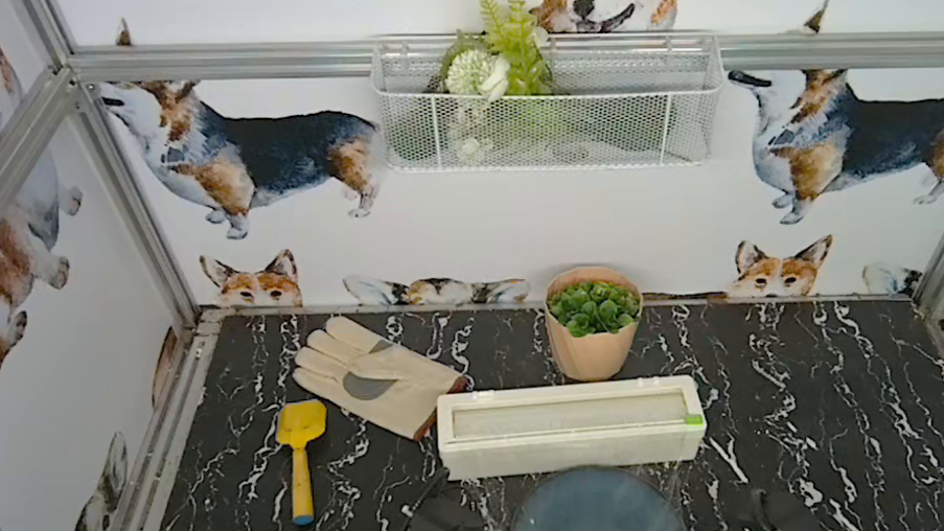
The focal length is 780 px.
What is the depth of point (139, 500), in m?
1.067
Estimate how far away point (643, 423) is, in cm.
100.9
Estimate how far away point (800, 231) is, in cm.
118.4
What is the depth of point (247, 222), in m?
1.153
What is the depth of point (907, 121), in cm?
104.8
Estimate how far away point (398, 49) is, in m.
0.927
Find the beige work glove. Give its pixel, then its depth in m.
(389, 386), 1.134 m
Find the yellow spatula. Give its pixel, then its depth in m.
(299, 422), 1.079 m
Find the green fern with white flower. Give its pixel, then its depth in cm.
(502, 65), 83.0 cm
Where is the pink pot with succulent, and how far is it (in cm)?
(594, 312), 103.8 cm
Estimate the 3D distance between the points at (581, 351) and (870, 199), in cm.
48.9
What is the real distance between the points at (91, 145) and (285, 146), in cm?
24.0
